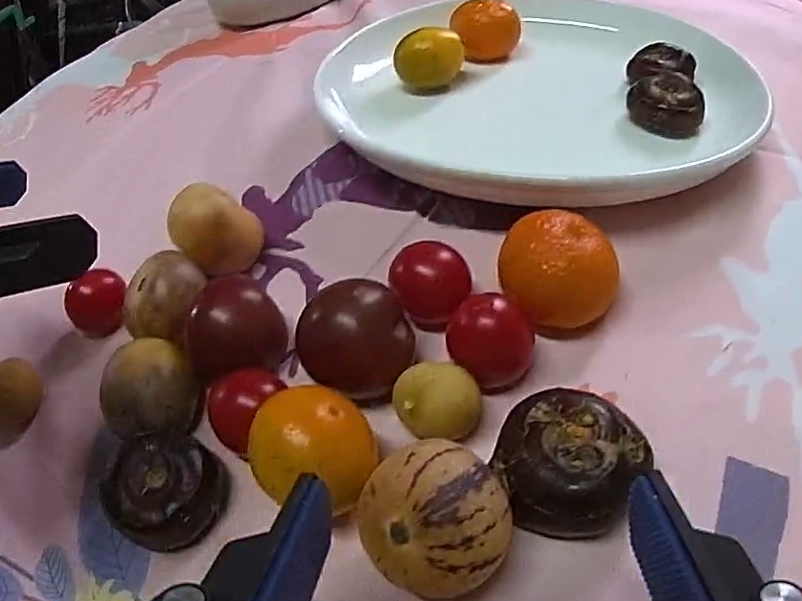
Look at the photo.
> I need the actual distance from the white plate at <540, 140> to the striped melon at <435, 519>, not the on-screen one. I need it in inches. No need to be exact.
9
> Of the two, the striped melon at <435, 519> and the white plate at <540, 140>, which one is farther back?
white plate
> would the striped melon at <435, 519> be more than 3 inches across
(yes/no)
no
